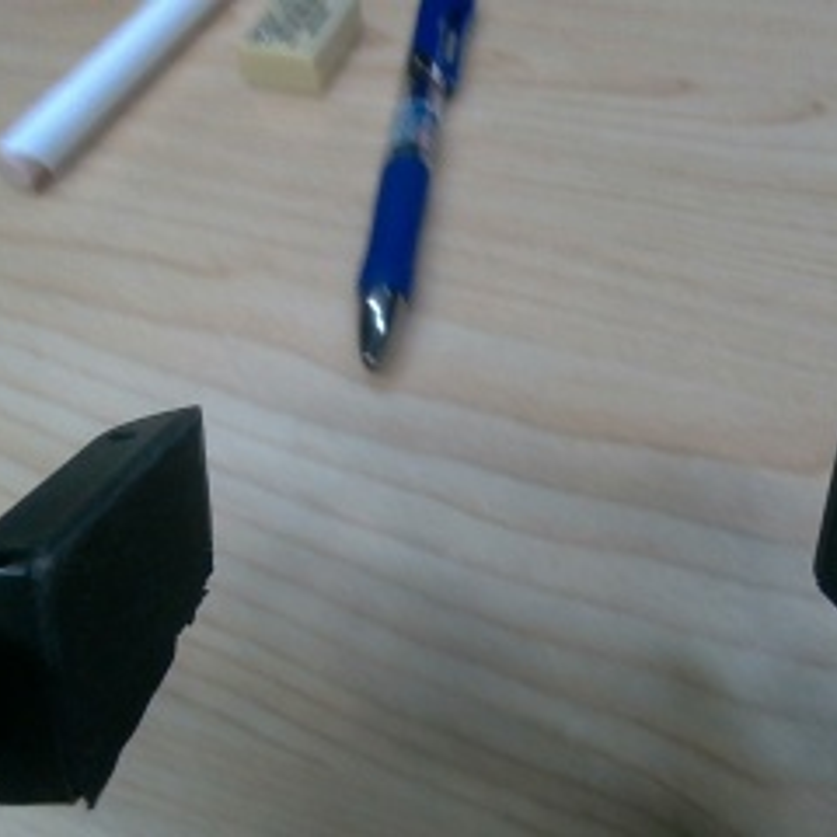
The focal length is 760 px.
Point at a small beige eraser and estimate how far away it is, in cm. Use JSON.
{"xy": [298, 43], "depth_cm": 19.4}
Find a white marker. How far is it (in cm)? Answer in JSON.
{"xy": [71, 113], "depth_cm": 18.8}
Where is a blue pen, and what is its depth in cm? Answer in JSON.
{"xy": [385, 280], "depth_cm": 15.2}
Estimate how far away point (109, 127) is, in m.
0.200
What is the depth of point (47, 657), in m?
0.063
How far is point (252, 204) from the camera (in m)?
0.180
